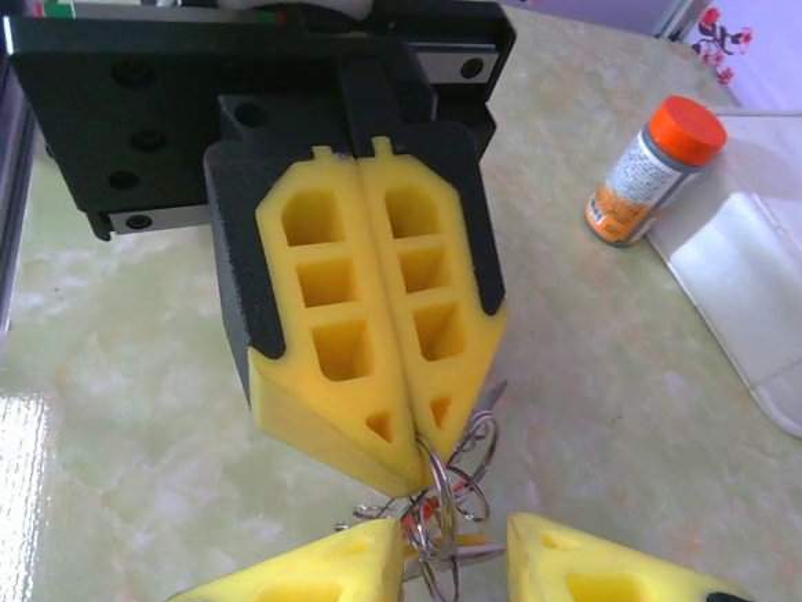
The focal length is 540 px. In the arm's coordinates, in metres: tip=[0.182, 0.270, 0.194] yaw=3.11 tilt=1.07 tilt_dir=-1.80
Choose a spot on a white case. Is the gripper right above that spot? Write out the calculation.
White case: at (769, 241)
Going straight down, the gripper lands at: (435, 556)
Gap right in the picture ≈ 0.268 m
Gap up in the picture ≈ 0.234 m
Picture right, in the arm's axes = (cos(yaw), sin(yaw)) = (cos(3.11), sin(3.11)) = (-1.000, 0.032)
Picture up, in the arm's axes = (-sin(yaw), cos(yaw)) = (-0.032, -1.000)
Move = gap right × picture right + gap up × picture up = 0.268 × (-1.000, 0.032) + 0.234 × (-0.032, -1.000) = (-0.275, -0.225) m
Target = tip + move = (0.182, 0.270) + (-0.275, -0.225) = (-0.093, 0.045) m
Distance to move = √((-0.275)² + (-0.225)²) = 0.355 m
Lined up (within 0.02 m)? 0.355 ≥ 0.02, so no
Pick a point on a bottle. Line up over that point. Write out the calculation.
Bottle: at (684, 134)
Going straight down, the gripper lands at: (435, 556)
Gap right in the picture ≈ 0.191 m
Gap up in the picture ≈ 0.284 m
Picture right, in the arm's axes = (cos(yaw), sin(yaw)) = (cos(3.11), sin(3.11)) = (-1.000, 0.032)
Picture up, in the arm's axes = (-sin(yaw), cos(yaw)) = (-0.032, -1.000)
Move = gap right × picture right + gap up × picture up = 0.191 × (-1.000, 0.032) + 0.284 × (-0.032, -1.000) = (-0.200, -0.278) m
Target = tip + move = (0.182, 0.270) + (-0.200, -0.278) = (-0.018, -0.008) m
Distance to move = √((-0.200)² + (-0.278)²) = 0.342 m
Already lined up (within 0.02 m)? 0.342 ≥ 0.02, so no
